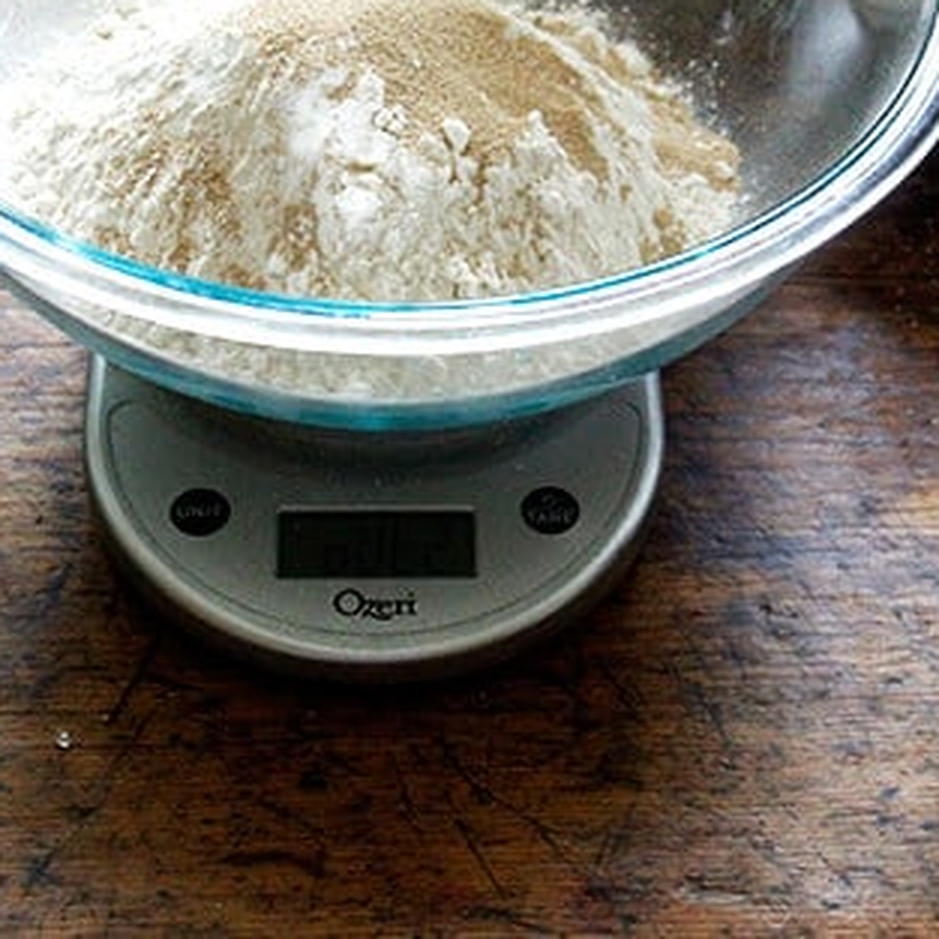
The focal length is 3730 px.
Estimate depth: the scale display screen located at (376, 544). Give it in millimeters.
about 914 mm
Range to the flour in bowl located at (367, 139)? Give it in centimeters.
about 89.2 cm
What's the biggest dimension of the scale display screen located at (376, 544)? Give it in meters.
about 0.049 m
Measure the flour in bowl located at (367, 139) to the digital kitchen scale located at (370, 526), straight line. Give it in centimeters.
about 9.7 cm
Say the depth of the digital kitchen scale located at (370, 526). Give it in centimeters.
about 91.6 cm
